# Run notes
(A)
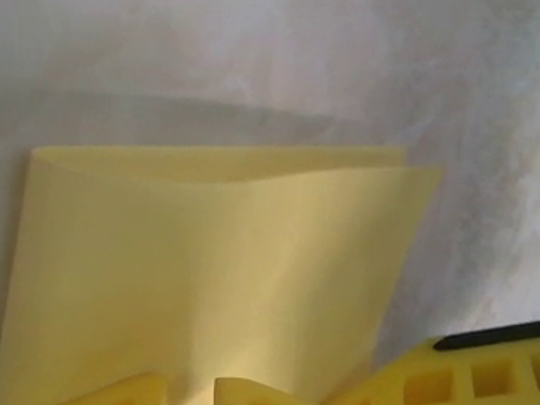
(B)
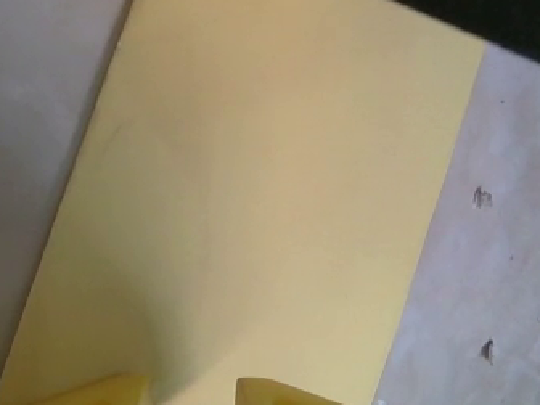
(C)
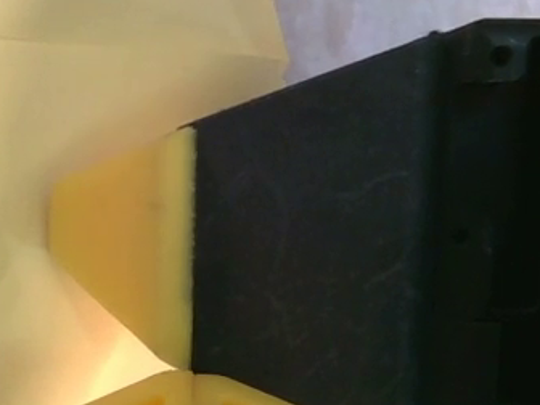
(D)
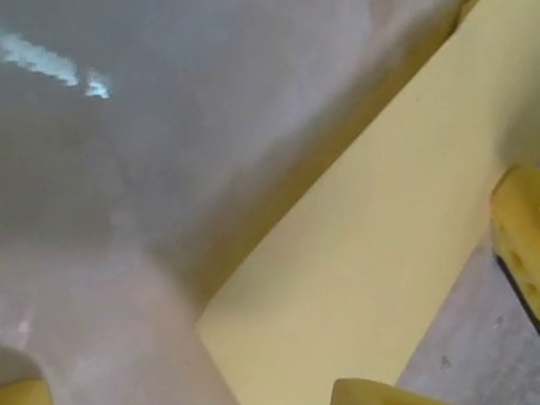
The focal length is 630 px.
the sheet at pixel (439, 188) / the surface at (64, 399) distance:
11 cm
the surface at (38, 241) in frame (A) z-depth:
7 cm
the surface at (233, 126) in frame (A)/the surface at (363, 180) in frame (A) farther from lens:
the surface at (363, 180) in frame (A)
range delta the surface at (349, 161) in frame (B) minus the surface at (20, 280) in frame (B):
4 cm
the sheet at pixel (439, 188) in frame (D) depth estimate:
17 cm
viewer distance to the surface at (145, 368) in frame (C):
13 cm
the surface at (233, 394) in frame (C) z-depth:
8 cm
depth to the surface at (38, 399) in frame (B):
8 cm
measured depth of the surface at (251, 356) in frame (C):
9 cm
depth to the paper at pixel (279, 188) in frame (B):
11 cm
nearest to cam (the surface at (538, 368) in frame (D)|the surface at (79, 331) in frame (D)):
the surface at (79, 331) in frame (D)
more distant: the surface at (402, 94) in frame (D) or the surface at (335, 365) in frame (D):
the surface at (335, 365) in frame (D)
